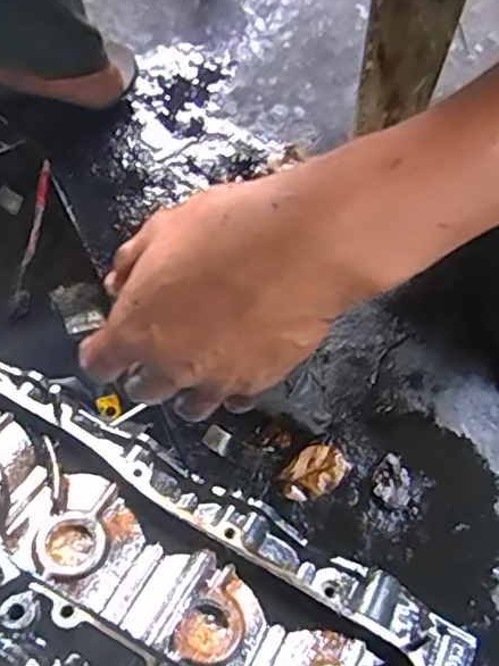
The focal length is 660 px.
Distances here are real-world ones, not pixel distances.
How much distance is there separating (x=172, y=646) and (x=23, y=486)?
16.4 centimetres

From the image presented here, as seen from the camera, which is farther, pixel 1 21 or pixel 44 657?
pixel 1 21

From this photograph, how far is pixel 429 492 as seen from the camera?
68.8cm

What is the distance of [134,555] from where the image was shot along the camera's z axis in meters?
0.470

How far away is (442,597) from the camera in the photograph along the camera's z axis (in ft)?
2.139

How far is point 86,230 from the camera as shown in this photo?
80.1cm

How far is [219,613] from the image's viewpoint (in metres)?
0.451

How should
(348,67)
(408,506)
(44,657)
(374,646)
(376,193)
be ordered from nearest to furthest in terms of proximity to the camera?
1. (376,193)
2. (44,657)
3. (374,646)
4. (408,506)
5. (348,67)

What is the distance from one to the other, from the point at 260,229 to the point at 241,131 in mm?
632

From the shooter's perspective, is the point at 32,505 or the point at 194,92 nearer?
the point at 32,505

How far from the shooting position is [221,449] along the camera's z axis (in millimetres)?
707

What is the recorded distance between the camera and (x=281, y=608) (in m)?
0.468

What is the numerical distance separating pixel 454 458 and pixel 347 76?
18.97 inches

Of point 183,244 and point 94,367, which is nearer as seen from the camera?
point 183,244

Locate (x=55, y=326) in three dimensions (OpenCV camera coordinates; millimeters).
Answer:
(-216, -6, 732)

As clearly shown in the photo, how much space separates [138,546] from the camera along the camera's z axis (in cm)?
47.5

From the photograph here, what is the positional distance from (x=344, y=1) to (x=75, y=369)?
1.919 ft

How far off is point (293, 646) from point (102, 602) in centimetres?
13.7

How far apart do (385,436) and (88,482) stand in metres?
0.339

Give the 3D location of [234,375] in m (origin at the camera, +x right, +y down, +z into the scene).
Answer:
(-0.006, 0.018, 0.272)

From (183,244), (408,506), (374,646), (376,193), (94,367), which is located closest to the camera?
(376,193)

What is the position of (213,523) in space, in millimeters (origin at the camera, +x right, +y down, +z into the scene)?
(-28, 147, 498)

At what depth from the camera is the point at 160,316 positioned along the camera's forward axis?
0.846ft
